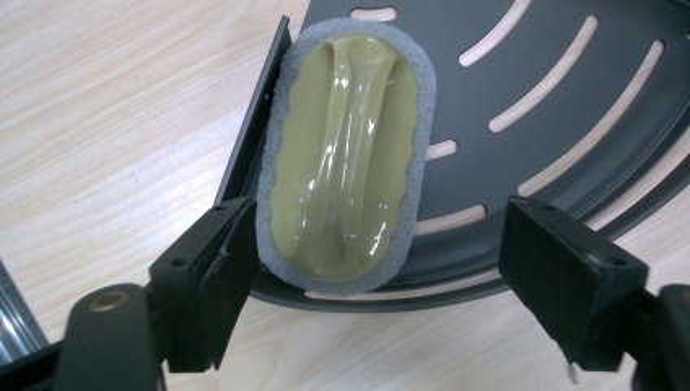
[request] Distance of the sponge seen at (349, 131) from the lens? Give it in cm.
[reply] Relative to the camera, the sponge seen at (349, 131) sits at a depth of 15.5 cm.
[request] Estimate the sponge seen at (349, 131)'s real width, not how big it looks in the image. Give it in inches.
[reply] In reality, the sponge seen at (349, 131) is 3.1 in wide.
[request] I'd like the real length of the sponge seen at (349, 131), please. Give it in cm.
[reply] At full length, the sponge seen at (349, 131) measures close to 13.9 cm.
